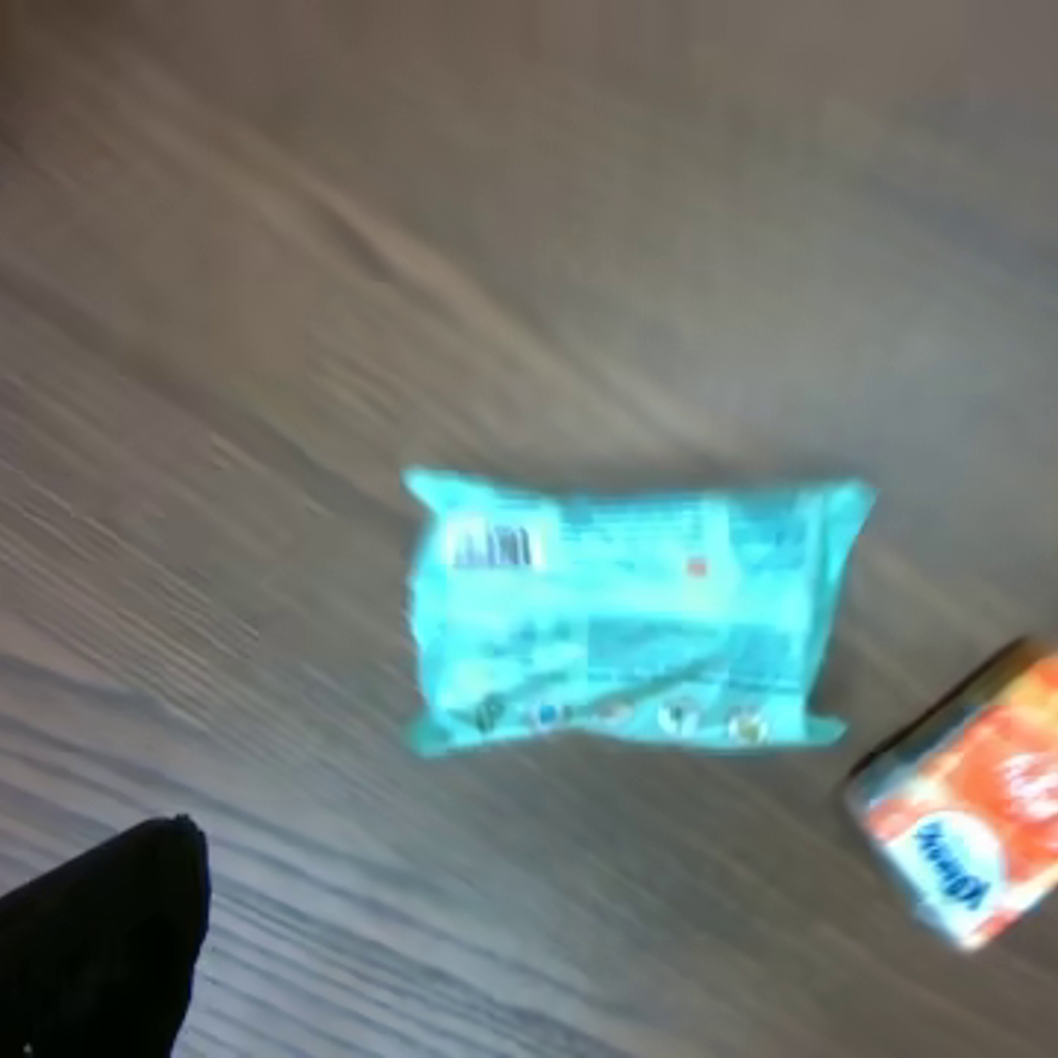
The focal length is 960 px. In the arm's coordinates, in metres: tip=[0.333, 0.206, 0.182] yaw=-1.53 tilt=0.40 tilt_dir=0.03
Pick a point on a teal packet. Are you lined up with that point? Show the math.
Teal packet: pixel (618, 618)
Going straight down, the gripper lands at: (674, 636)
Offset right in the image ≈ -0.016 m
Offset up in the image ≈ 0.005 m
Image right, in the arm's axes = (cos(yaw), sin(yaw)) = (cos(-1.53), sin(-1.53)) = (0.041, -0.999)
Image up, in the arm's axes = (-sin(yaw), cos(yaw)) = (0.999, 0.041)
Move = offset right × image right + offset up × image up = -0.016 × (0.041, -0.999) + 0.005 × (0.999, 0.041) = (0.004, 0.016) m
Target = tip + move = (0.333, 0.206) + (0.004, 0.016) = (0.337, 0.222) m
Length of the move = √(0.004² + 0.016²) = 0.016 m
Lined up (within 0.02 m)? 0.016 < 0.02, so yes
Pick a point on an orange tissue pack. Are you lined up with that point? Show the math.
Orange tissue pack: pixel (1018, 780)
Going straight down, the gripper lands at: (674, 636)
Offset right in the image ≈ 0.094 m
Offset up in the image ≈ -0.039 m
Image right, in the arm's axes = (cos(yaw), sin(yaw)) = (cos(-1.53), sin(-1.53)) = (0.041, -0.999)
Image up, in the arm's axes = (-sin(yaw), cos(yaw)) = (0.999, 0.041)
Move = offset right × image right + offset up × image up = 0.094 × (0.041, -0.999) + (-0.039) × (0.999, 0.041) = (-0.035, -0.096) m
Target = tip + move = (0.333, 0.206) + (-0.035, -0.096) = (0.298, 0.110) m
Length of the move = √((-0.035)² + (-0.096)²) = 0.102 m
Lined up (within 0.02 m)? 0.102 ≥ 0.02, so no
